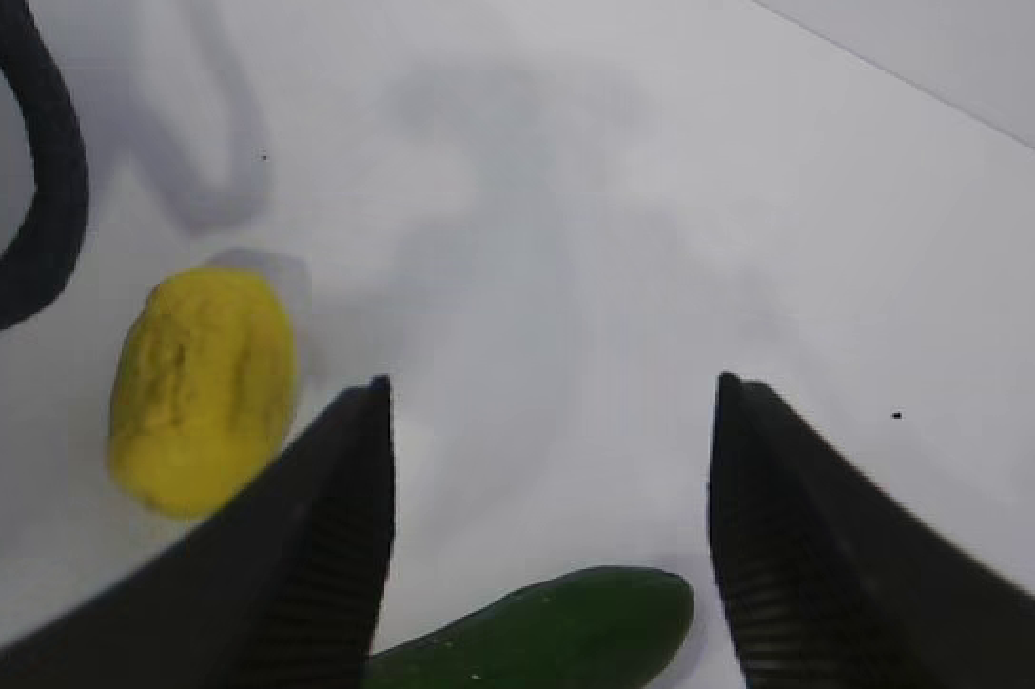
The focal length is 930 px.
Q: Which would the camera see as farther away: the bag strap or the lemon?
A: lemon
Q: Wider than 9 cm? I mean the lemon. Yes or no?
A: no
